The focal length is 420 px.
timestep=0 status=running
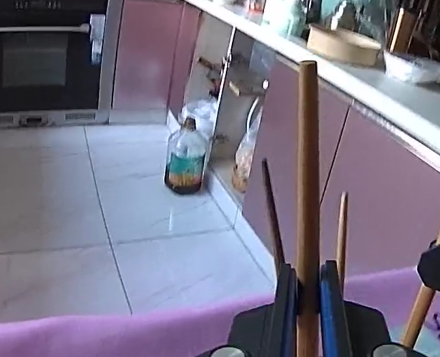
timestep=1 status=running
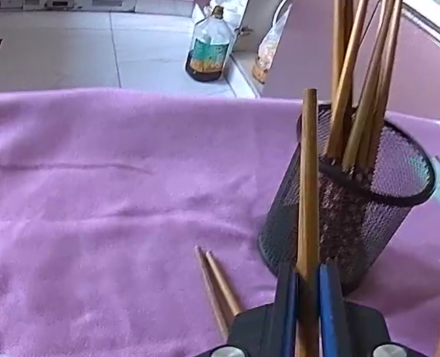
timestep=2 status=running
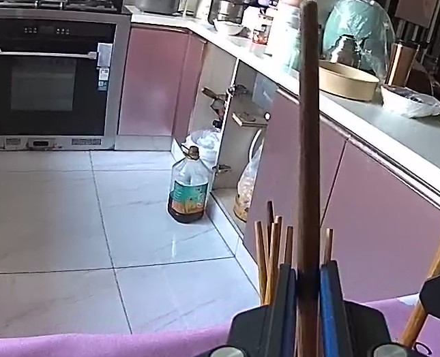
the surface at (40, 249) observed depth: 153 cm
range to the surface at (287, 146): 130 cm
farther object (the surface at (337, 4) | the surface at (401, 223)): the surface at (337, 4)
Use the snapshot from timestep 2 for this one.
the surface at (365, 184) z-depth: 95 cm
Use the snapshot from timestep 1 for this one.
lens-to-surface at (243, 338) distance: 9 cm
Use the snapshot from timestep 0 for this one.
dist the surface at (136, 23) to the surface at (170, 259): 128 cm
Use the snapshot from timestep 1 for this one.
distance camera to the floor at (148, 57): 191 cm
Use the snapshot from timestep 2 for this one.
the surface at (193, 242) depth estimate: 176 cm
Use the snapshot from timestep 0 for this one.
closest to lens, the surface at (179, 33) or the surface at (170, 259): the surface at (170, 259)
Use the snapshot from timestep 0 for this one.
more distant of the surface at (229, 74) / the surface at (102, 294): the surface at (229, 74)
